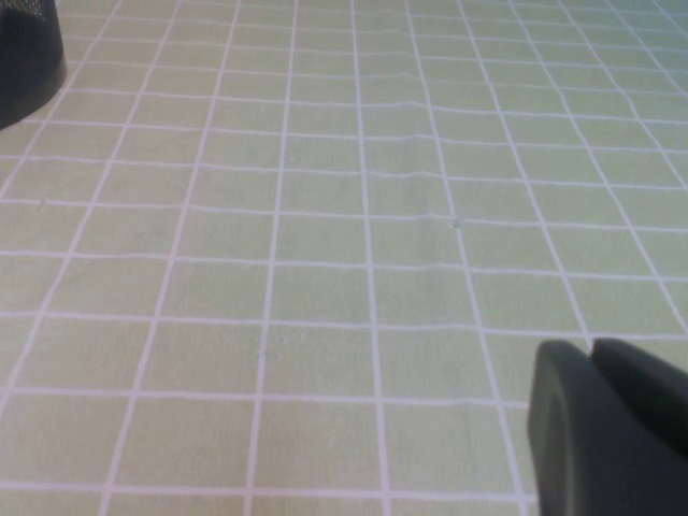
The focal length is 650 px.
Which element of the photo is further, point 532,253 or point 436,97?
point 436,97

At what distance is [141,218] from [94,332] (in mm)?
76

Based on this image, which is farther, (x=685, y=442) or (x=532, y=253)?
(x=532, y=253)

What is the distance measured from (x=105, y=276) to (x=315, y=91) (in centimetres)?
20.3

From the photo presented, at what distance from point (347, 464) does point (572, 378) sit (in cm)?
16.1

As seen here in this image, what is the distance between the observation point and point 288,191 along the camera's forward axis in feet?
1.176

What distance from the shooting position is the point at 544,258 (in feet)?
1.107

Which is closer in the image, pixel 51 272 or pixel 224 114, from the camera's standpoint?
pixel 51 272

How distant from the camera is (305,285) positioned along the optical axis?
0.310m

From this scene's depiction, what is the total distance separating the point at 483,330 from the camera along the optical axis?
299 mm

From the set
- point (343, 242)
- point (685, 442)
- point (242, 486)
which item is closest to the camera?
point (685, 442)

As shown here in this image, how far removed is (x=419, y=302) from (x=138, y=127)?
0.671 feet

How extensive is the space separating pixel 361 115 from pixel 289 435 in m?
0.238

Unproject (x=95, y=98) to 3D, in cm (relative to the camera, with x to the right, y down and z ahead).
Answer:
(-15.4, -10.8, 40.9)

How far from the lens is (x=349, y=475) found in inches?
9.60

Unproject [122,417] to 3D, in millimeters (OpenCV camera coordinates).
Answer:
(-85, 56, 253)

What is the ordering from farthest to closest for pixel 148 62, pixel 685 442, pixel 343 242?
pixel 148 62 > pixel 343 242 > pixel 685 442

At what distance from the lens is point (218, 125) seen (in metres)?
0.399

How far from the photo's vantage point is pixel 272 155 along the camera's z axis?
1.252ft

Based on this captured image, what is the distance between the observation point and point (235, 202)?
348 millimetres

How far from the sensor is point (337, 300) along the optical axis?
1.001 feet

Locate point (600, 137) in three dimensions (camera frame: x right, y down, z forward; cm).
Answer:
(16.8, -8.8, 42.7)

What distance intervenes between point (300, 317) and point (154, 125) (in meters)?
0.174
